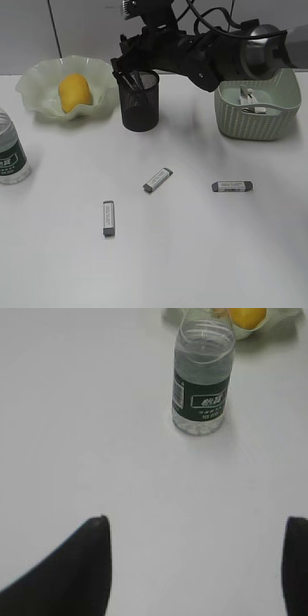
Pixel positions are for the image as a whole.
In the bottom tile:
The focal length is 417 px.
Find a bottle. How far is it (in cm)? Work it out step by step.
Pixel: (204, 372)
Edges: (175, 350), (233, 355)
Apparent size = √((233 - 175)² + (355 - 350)²) = 58 px
Real size ≈ 5.5 cm
Depth = focal length · real size / apparent size = 417 · 5.5 / 58 = 39.5 cm
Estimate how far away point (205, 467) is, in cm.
43.2
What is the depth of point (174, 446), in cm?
44.8
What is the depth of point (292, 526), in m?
0.11
